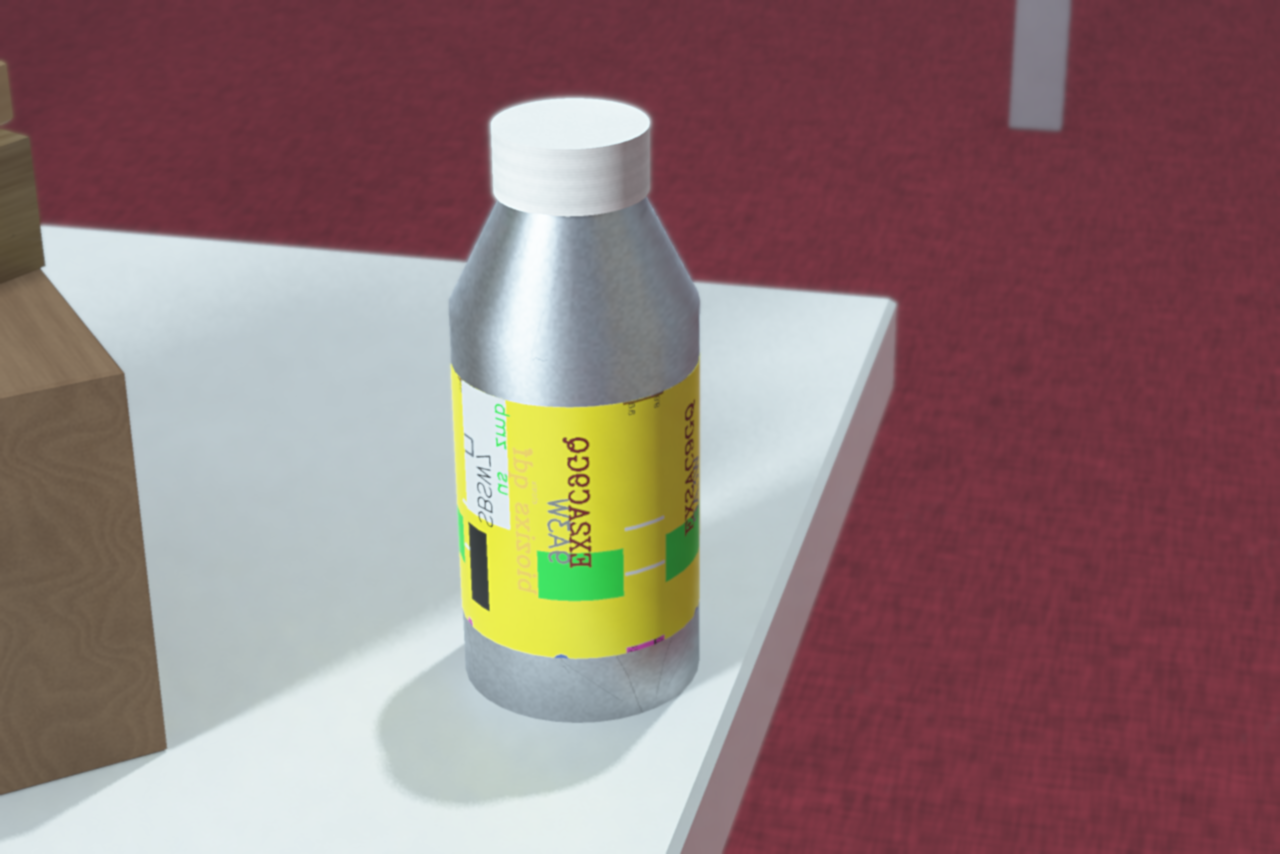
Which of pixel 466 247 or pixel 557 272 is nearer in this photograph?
pixel 557 272

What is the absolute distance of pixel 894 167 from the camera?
9.996ft

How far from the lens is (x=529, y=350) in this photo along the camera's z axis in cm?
44.1

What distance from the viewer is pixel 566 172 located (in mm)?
434

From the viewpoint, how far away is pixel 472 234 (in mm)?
2846

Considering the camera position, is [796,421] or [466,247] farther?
[466,247]

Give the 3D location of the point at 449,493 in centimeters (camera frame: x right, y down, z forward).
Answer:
(-4.5, 1.6, 56.5)

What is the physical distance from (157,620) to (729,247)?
2.311 m

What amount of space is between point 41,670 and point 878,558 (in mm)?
1704

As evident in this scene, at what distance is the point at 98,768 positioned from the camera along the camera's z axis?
0.461 metres

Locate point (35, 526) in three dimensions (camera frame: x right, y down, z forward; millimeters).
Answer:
(-111, 18, 435)

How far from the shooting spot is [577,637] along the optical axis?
0.466 metres

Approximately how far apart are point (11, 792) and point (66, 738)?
1.5 centimetres

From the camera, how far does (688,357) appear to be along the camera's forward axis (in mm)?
455

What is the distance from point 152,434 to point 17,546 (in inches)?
6.40

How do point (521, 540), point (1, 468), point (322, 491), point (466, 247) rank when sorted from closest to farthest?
1. point (1, 468)
2. point (521, 540)
3. point (322, 491)
4. point (466, 247)

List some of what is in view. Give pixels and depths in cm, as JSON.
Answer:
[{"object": "bottle", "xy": [577, 425], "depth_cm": 44.6}]

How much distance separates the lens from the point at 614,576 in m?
0.461
